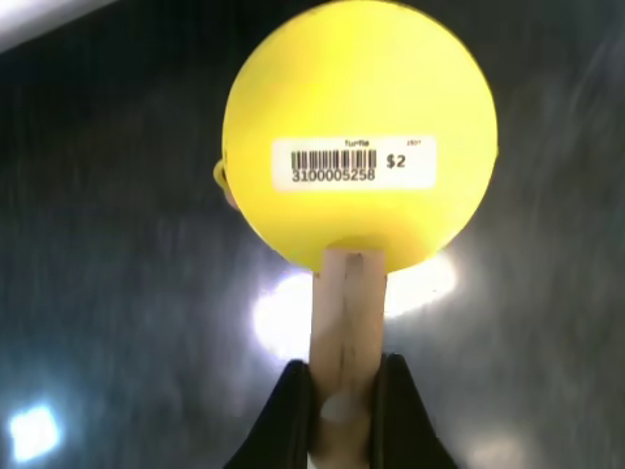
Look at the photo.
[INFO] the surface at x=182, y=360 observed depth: 26 cm
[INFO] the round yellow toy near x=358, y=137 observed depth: 9 cm
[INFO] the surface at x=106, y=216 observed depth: 25 cm
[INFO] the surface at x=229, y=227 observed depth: 25 cm
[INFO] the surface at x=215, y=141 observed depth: 24 cm
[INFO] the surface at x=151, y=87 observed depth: 24 cm
